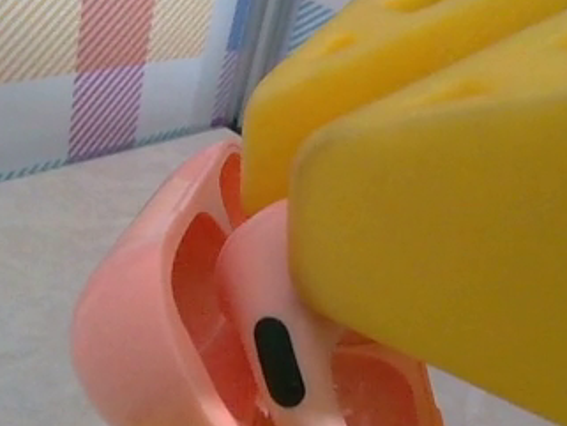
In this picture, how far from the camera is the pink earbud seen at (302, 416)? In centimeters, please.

5.9

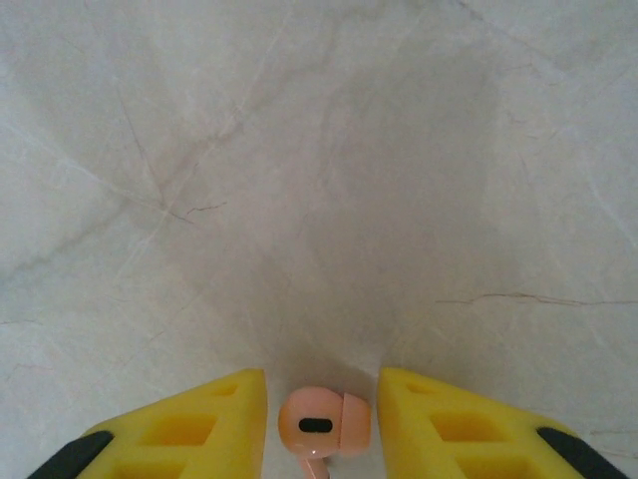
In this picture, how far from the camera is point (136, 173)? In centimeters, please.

9.2

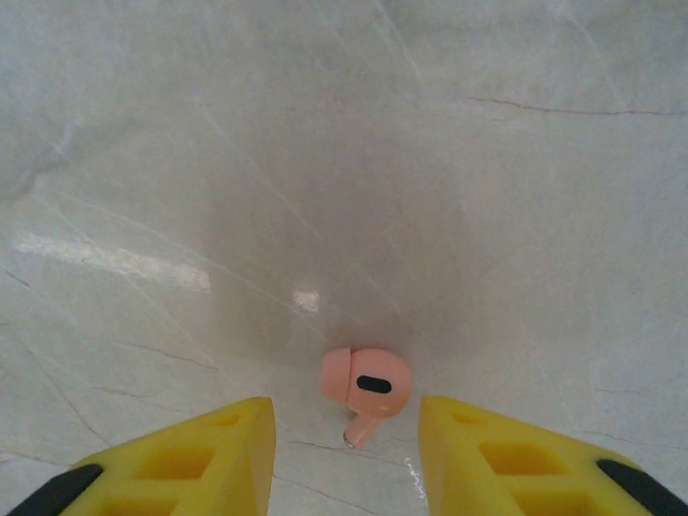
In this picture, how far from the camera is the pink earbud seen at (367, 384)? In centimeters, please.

9.4

